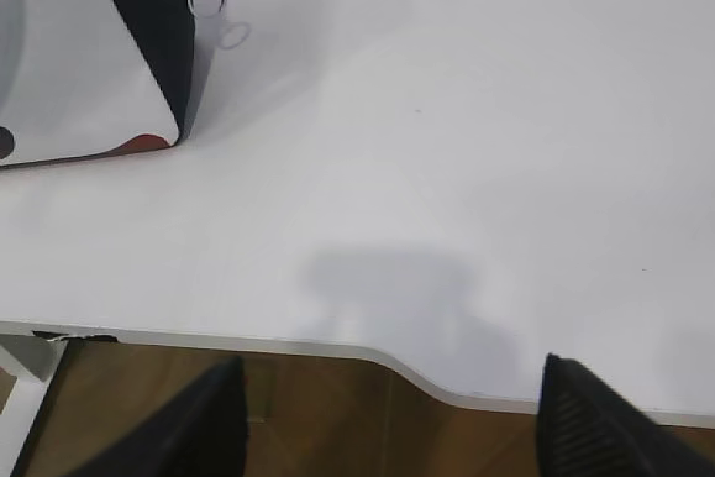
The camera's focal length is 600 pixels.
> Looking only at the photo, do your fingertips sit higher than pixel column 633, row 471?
Yes.
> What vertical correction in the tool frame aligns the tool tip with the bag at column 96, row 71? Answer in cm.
It's 3 centimeters up in the gripper's frame.
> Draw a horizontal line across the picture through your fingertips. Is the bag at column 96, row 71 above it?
Yes.
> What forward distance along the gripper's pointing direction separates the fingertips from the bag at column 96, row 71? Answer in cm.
About 29 centimeters, forward only.
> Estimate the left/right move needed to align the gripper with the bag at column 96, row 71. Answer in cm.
Just about 17 centimeters left.
